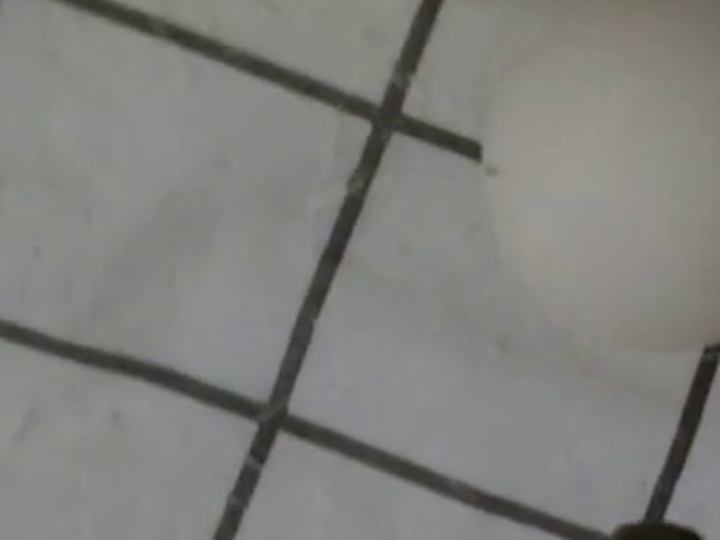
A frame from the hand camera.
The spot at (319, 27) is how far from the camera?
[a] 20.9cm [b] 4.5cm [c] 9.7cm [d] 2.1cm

a

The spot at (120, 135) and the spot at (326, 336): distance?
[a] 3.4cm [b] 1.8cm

a

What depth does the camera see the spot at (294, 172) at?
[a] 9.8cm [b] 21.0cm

b

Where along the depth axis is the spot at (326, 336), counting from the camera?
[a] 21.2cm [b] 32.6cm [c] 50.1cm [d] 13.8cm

a

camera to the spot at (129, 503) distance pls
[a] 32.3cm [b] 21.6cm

b

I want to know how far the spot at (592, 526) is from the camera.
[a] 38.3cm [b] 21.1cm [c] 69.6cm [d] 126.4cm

b

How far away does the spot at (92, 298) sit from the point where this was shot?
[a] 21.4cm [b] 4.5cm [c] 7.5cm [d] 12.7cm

a

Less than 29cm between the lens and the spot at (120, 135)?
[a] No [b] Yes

b

